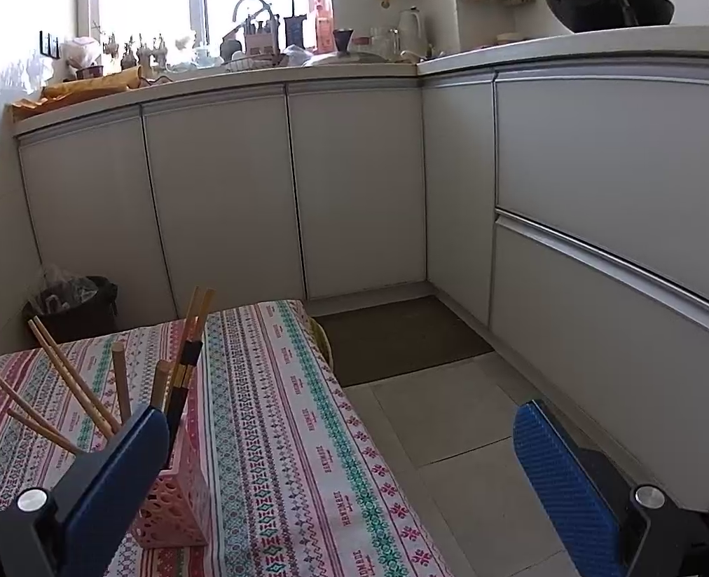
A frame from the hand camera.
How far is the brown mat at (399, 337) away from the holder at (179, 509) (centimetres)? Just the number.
100.4
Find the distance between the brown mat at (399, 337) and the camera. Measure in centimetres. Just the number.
126.3
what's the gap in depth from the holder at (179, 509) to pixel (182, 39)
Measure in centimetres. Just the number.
117.0
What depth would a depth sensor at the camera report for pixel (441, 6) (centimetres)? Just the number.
141.7
